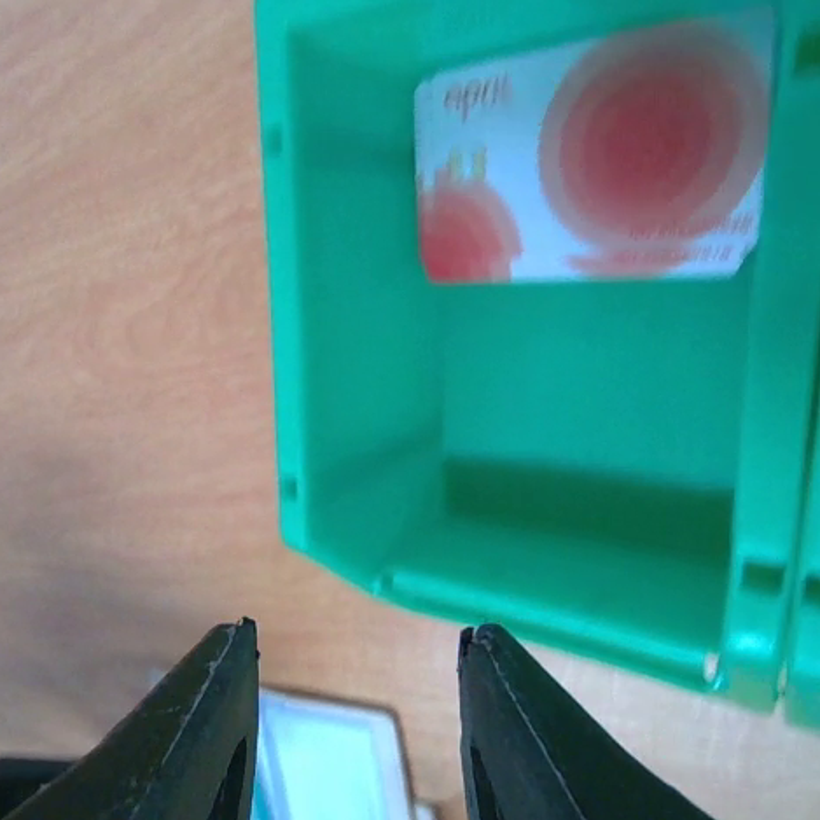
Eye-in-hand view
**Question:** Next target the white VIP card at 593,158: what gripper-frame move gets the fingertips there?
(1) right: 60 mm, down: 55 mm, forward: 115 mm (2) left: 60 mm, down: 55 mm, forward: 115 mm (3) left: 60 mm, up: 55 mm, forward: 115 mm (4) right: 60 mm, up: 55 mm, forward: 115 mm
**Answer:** 4

